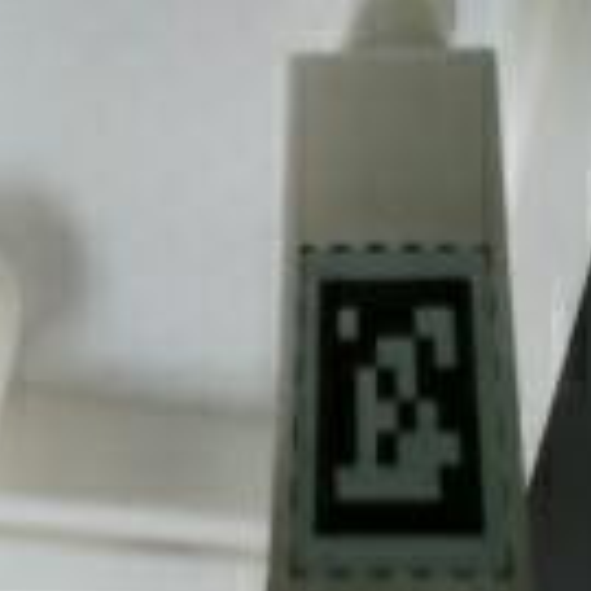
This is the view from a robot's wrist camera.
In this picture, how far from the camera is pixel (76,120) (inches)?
7.3 in

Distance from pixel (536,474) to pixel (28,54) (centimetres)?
17.7 cm

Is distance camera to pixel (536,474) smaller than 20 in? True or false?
True

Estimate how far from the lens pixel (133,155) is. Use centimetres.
18.8 cm

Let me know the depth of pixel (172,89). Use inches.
7.1 in

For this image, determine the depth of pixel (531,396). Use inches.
7.3 in

